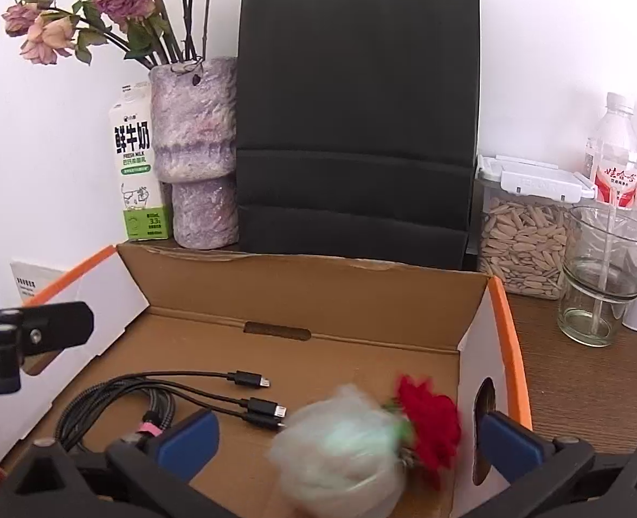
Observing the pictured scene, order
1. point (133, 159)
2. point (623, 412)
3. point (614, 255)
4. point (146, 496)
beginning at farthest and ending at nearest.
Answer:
1. point (133, 159)
2. point (614, 255)
3. point (623, 412)
4. point (146, 496)

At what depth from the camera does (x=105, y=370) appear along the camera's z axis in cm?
28.1

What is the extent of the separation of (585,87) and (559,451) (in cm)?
44.0

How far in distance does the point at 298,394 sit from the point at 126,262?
0.21m

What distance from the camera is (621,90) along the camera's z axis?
332 millimetres

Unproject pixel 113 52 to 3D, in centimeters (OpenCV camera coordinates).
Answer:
(-35.8, -37.0, 57.0)

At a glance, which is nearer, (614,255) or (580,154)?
(614,255)

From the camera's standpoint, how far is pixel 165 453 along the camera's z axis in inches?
3.46

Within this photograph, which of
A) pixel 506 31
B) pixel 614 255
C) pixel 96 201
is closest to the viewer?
pixel 614 255

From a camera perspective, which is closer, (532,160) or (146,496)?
(146,496)

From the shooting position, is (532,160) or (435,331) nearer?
(435,331)

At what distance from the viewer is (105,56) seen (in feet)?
1.90

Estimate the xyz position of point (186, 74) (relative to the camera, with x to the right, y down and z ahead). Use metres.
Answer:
(-0.150, -0.211, 0.406)

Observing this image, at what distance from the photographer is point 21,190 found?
0.83 m

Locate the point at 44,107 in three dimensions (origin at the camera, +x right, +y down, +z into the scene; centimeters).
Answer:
(-59.6, -35.2, 68.6)

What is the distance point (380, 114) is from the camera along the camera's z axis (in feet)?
1.17

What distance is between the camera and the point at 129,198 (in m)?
0.53

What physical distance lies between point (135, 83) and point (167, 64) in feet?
0.42

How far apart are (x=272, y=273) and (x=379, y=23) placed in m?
0.25

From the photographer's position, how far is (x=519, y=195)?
0.33 m

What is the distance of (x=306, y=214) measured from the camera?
42.4 cm

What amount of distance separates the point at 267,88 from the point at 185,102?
10.0 cm

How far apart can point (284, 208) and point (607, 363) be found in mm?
351
